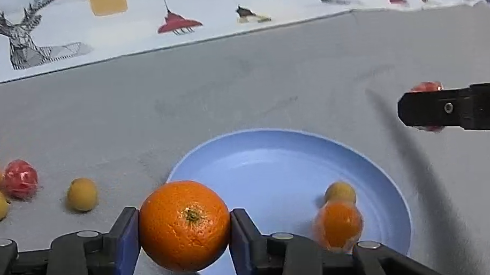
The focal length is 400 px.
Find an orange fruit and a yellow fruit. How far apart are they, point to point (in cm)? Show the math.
Orange fruit: pixel (185, 228), depth ≈ 13.7 cm
Yellow fruit: pixel (81, 197), depth ≈ 30.8 cm
Offset across the image ≈ 8.8 cm
Depth offset = 30.8 − 13.7 = 17.1 cm
Straight-line distance = √(offset across the image² + depth offset²) = √(8.8² + 17.1²) = 19.2 cm
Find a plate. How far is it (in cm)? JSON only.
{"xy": [274, 173], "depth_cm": 35.4}
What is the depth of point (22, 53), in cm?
56.2
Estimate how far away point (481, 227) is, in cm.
28.7
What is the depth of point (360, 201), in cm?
32.0
